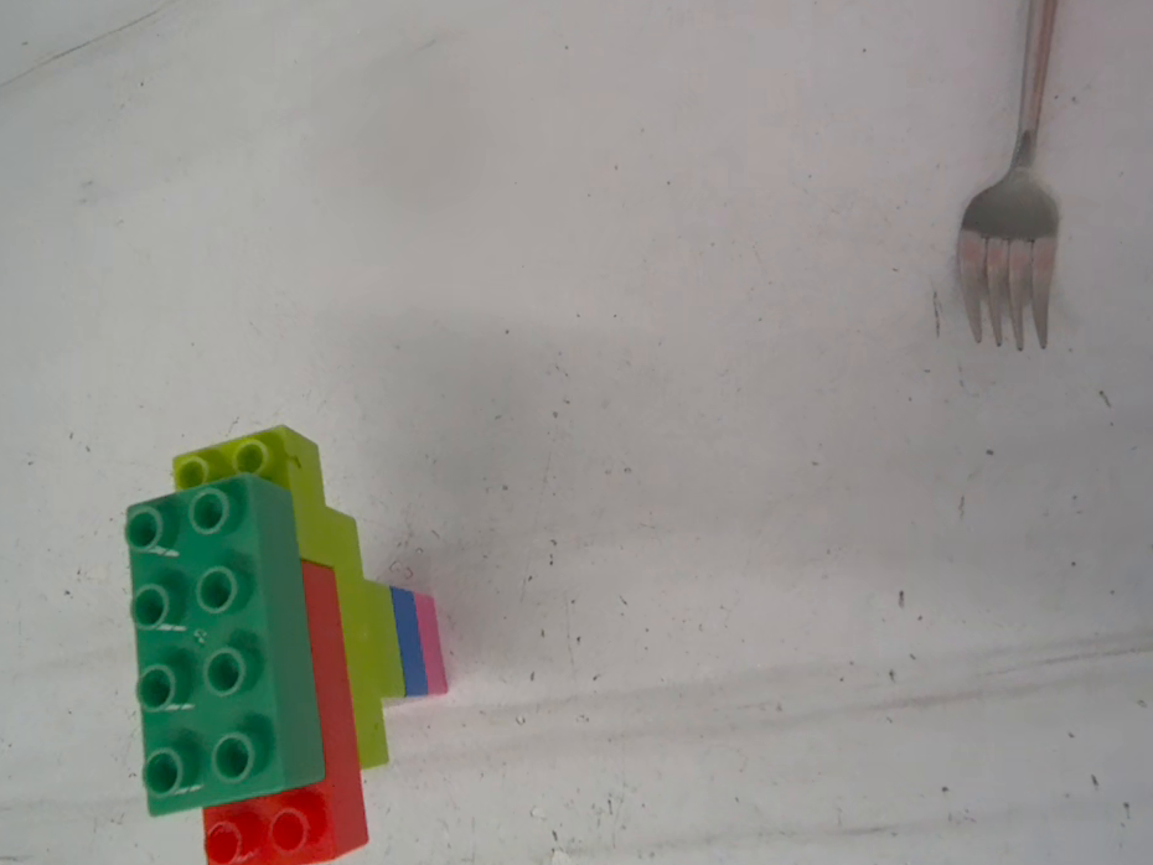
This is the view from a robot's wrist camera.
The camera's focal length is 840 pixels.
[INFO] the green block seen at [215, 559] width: 3.6 centimetres
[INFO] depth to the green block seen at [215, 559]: 18.3 centimetres
